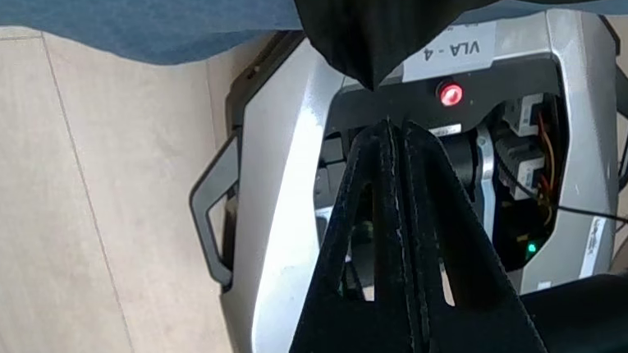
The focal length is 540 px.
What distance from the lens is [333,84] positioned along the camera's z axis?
527 mm

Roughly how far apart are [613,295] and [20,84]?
0.73 meters

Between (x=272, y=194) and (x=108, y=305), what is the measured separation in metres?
0.53

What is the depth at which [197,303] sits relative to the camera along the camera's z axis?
994mm

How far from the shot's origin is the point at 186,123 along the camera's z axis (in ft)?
2.61

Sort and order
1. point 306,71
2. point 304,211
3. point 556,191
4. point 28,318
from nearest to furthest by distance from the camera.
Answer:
point 306,71, point 304,211, point 556,191, point 28,318

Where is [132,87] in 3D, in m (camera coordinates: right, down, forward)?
(-0.250, -0.124, 0.751)

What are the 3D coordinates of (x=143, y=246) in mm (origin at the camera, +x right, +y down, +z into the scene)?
(-280, 115, 903)

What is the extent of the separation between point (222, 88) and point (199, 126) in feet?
0.23

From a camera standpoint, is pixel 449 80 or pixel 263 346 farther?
pixel 263 346

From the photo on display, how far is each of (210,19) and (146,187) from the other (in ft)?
2.25

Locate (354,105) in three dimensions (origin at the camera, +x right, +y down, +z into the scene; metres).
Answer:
(0.042, -0.074, 0.551)

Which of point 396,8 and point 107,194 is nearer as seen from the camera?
point 396,8

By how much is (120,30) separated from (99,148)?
635 millimetres

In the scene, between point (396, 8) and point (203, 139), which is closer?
point (396, 8)

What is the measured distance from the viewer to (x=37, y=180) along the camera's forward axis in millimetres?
803

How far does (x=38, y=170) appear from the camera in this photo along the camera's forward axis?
795 millimetres

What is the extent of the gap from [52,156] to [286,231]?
1.300 ft

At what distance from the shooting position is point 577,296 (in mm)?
383

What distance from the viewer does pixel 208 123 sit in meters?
0.80

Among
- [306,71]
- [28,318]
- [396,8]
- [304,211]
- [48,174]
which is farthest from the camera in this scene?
[28,318]

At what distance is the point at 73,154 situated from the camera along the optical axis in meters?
0.79

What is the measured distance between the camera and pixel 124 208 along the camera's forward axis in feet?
2.81
